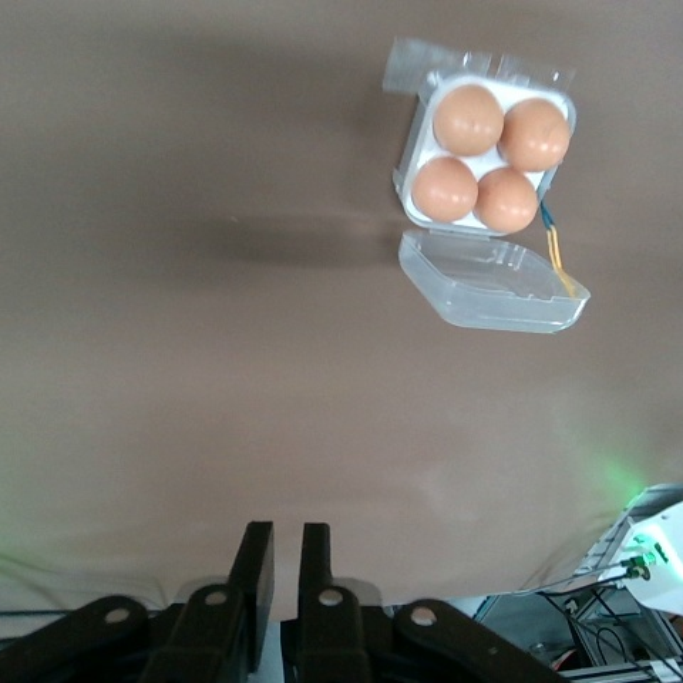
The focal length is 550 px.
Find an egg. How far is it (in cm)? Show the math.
Pixel: (467, 120)
Edges: (437, 140), (498, 104)
Size in the image = √((498 − 437)² + (140 − 104)²) = 71 px
Real size ≈ 4.2 cm
Distance from the camera = focal length × real size / size in the image = 550 × 4.2 / 71 = 32.5 cm
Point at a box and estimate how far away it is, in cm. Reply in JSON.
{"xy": [411, 170], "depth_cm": 36.6}
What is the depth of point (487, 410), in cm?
58.1
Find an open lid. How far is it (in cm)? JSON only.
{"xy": [494, 288], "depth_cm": 31.3}
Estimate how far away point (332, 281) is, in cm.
44.3
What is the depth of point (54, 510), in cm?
55.2
